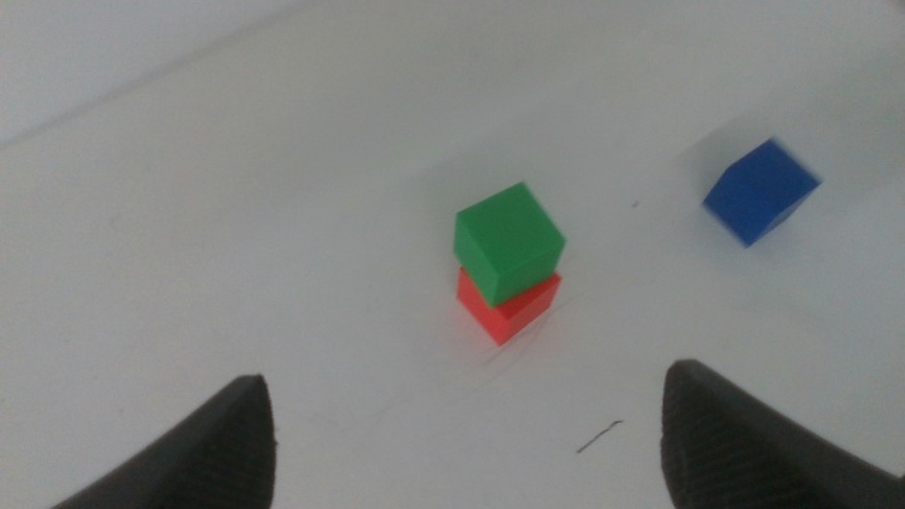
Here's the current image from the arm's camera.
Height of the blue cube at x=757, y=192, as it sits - 0.068 m.
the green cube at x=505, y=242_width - 0.062 m.
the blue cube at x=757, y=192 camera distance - 0.453 m.
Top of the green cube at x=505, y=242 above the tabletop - 0.115 m.
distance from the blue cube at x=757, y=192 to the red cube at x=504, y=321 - 0.204 m.
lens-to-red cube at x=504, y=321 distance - 0.419 m.
